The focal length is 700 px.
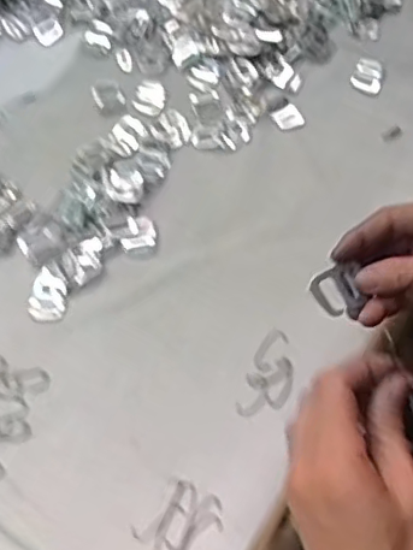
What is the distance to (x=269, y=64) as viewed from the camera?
65.1 centimetres

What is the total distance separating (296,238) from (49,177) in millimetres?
219

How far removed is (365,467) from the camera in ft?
1.019

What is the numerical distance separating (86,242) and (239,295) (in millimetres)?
132

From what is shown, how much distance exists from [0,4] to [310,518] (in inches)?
24.04

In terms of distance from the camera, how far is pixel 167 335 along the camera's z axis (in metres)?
0.541

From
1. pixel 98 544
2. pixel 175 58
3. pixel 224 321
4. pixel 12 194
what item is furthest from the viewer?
pixel 175 58

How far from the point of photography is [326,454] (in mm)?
313

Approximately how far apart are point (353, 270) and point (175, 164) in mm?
258

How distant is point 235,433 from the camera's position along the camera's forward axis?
502 mm

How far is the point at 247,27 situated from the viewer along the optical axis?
663 millimetres

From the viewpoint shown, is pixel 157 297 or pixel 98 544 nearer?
pixel 98 544

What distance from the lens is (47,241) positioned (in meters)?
0.581

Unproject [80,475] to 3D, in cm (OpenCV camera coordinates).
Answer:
(-8.4, 13.3, 49.6)

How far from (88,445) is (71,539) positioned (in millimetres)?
59

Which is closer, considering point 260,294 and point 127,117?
point 260,294

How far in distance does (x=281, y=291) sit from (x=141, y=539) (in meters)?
0.202

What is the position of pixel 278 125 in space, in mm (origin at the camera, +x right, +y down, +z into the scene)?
(66, -136, 627)

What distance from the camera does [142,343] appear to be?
21.19 inches

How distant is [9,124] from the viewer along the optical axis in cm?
64.8

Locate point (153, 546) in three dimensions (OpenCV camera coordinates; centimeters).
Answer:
(-3.2, 17.1, 47.1)

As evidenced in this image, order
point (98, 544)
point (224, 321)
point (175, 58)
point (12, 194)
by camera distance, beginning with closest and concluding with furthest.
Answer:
point (98, 544) < point (224, 321) < point (12, 194) < point (175, 58)
